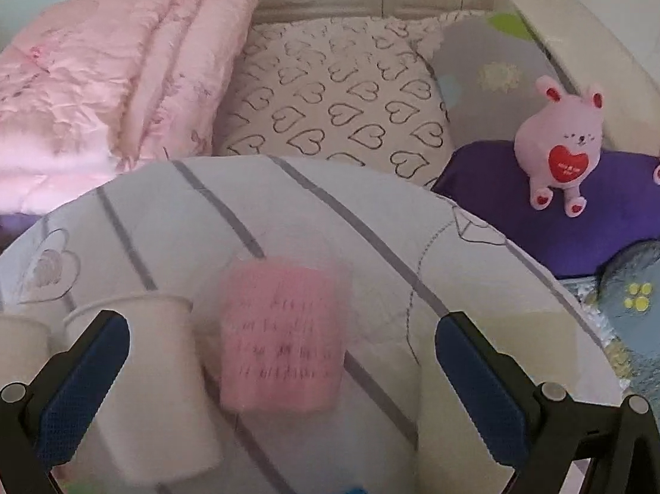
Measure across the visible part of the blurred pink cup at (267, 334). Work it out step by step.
True size ≈ 5.7 cm
Endpoints: (219, 334), (346, 336)
Size in the image = √((346 − 219)² + (336 − 334)²) = 127 px
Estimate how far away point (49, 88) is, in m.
0.72
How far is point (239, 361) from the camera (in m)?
0.14
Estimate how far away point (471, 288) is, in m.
0.20
